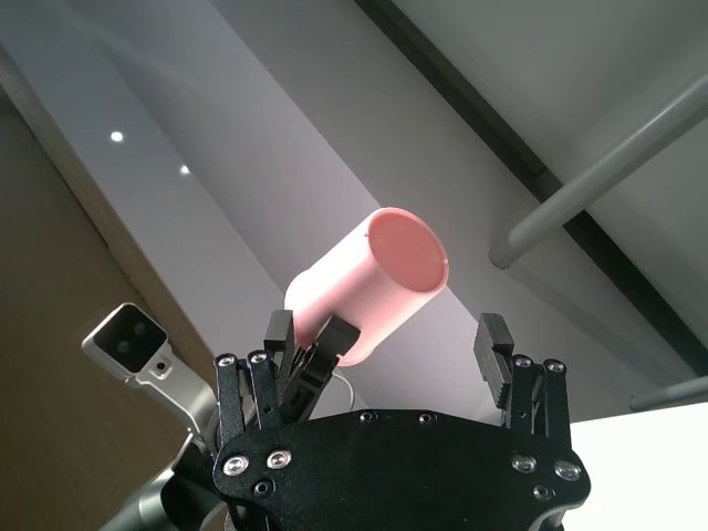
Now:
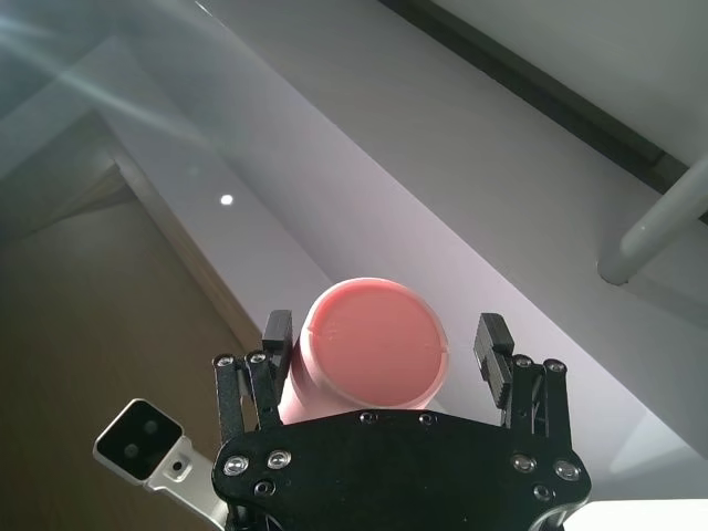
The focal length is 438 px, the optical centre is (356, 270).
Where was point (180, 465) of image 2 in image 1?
[163, 365]
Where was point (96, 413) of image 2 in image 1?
out of view
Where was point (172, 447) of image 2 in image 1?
[157, 349]
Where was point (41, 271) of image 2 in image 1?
out of view
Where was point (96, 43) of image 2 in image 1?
out of view
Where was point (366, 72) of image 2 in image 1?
[312, 39]
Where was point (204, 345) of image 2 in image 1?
[93, 286]
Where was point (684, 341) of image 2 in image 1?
[540, 317]
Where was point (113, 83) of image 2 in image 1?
out of view
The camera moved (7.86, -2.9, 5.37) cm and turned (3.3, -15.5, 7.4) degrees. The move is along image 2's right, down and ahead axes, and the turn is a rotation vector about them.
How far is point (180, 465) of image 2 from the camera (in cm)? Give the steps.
In image 1: (163, 365)
Lens distortion: small
Corrected for the turn = (163, 365) rotated by (-3.3, 15.5, -7.4) degrees = (304, 399)
Shift in x = 304 - 180 = 124 px
Pixels from centre = 304 - 356 = -52 px
Depth = (focal length · move right - pixels from centre · move ahead) / shift = (438 · 7.86 - (-52) · 5.37) / 124 = (3442.68 - (-279.24)) / 124 = 3721.92 / 124 = 30.0 cm
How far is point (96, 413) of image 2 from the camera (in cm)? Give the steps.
In image 1: out of view, so can't triangulate
Depth by eye ≈ 113.6 cm
